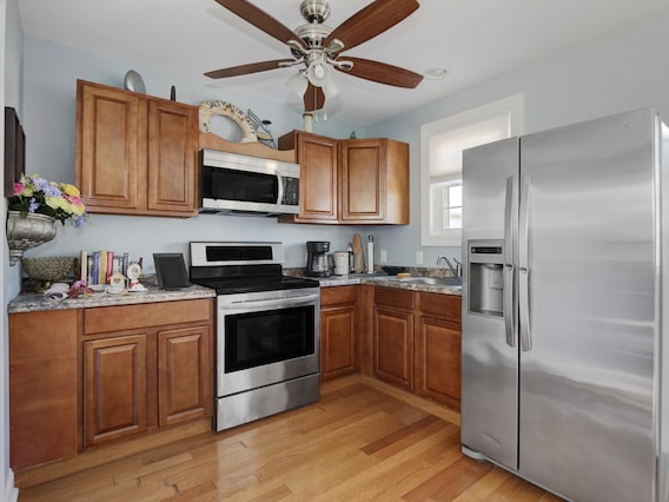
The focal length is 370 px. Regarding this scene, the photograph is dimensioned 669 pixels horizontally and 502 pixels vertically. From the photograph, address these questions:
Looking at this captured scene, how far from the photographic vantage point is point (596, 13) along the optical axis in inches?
83.0

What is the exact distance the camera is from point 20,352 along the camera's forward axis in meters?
1.83

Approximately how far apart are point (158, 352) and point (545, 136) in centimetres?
243

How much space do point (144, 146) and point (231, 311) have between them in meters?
1.25

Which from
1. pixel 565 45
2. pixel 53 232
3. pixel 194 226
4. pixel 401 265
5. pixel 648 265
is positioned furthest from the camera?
pixel 401 265

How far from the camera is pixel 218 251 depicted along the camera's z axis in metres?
3.05

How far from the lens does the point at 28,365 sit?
1.85m

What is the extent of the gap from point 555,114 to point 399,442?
2.47 meters

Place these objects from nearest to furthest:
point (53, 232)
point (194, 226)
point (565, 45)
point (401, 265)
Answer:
point (53, 232)
point (565, 45)
point (194, 226)
point (401, 265)

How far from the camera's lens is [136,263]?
2690 millimetres

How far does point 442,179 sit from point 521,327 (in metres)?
1.87

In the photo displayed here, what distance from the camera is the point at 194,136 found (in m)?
2.69

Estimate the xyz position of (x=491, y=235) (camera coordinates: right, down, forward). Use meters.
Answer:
(0.85, -0.09, 2.00)

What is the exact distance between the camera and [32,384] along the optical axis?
6.10 feet

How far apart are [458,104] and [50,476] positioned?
3.79 meters

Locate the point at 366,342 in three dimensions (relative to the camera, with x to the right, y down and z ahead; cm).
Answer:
(28, 80, 323)

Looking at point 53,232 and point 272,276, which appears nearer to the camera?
point 53,232

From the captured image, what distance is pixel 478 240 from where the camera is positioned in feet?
6.79

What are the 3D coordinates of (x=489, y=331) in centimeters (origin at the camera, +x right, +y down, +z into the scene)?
(85, 44, 202)

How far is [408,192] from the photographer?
12.1ft

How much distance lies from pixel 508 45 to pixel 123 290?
116 inches

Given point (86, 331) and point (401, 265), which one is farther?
point (401, 265)

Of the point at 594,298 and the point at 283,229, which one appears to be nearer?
the point at 594,298
